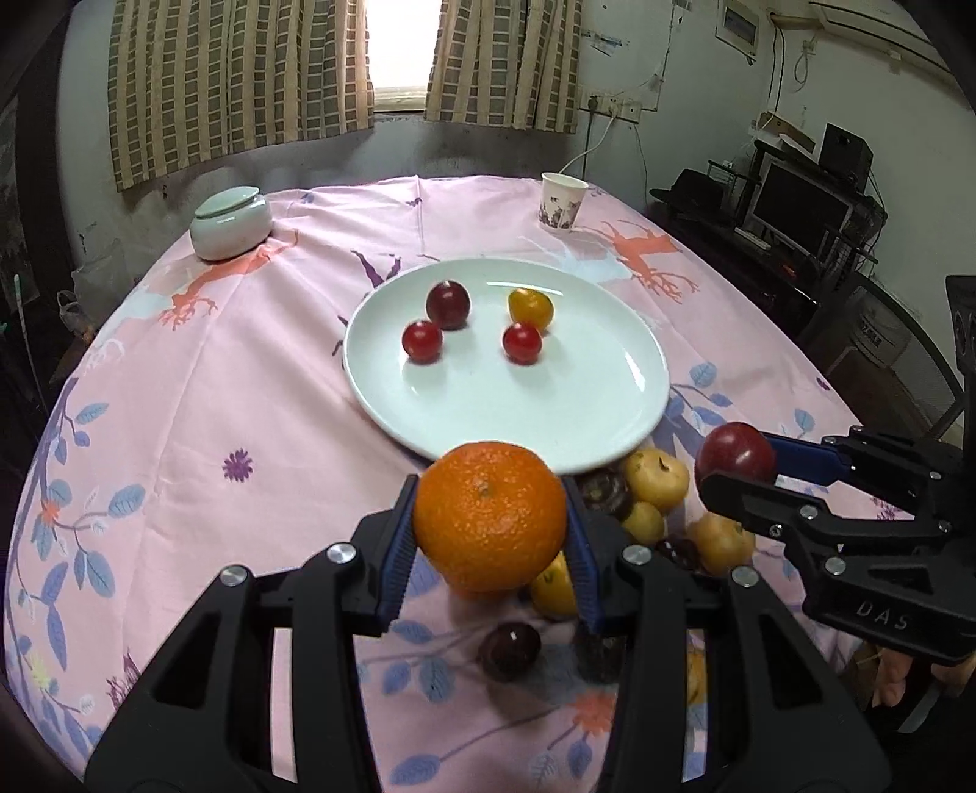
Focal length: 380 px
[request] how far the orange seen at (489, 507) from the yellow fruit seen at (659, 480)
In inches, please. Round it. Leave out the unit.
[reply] 6
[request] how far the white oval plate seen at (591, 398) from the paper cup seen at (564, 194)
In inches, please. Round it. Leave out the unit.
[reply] 14
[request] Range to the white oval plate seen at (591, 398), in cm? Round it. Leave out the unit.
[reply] 29
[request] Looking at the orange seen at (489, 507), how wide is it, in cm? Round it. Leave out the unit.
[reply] 4
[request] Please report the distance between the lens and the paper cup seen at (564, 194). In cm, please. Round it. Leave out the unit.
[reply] 49
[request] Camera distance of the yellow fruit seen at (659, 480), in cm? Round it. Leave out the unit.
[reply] 21
